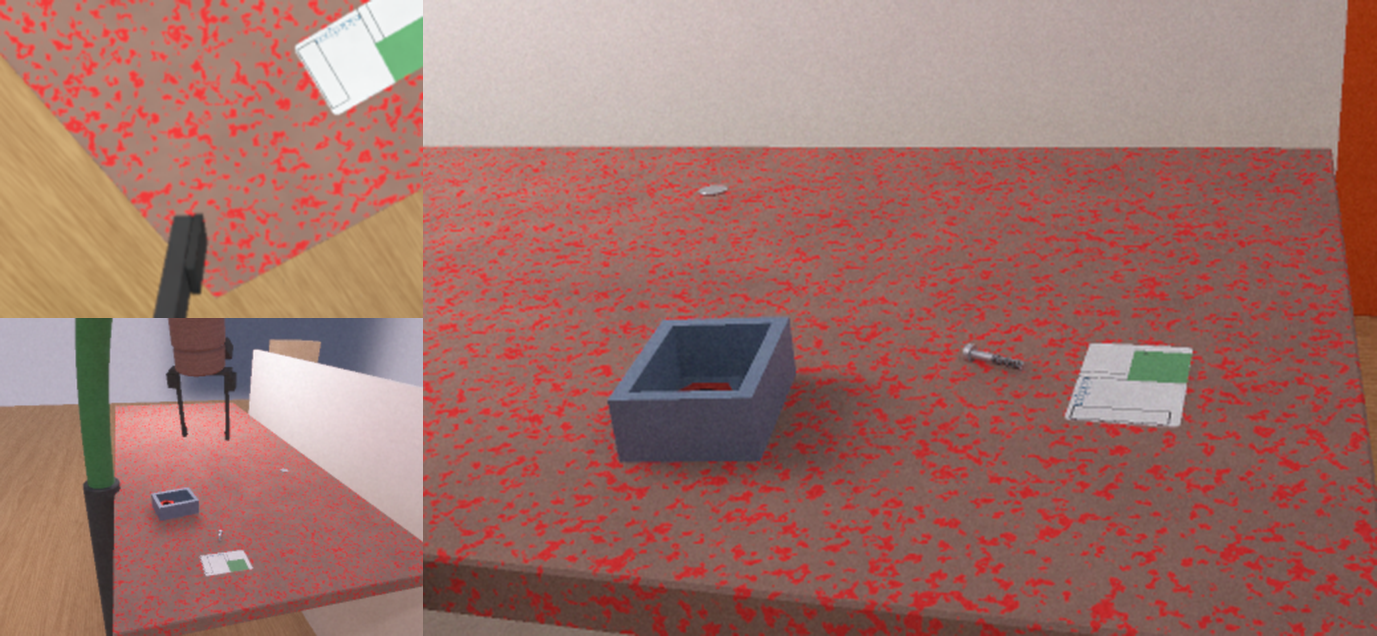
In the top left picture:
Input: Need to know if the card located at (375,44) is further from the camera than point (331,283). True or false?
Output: false
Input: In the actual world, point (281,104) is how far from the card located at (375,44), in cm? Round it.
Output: 7 centimetres
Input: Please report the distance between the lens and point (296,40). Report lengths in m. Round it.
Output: 0.34 metres
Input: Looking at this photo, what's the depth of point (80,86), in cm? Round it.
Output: 37 centimetres
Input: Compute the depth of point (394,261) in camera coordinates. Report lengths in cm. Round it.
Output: 130 centimetres
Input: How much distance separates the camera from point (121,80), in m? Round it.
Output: 0.37 metres
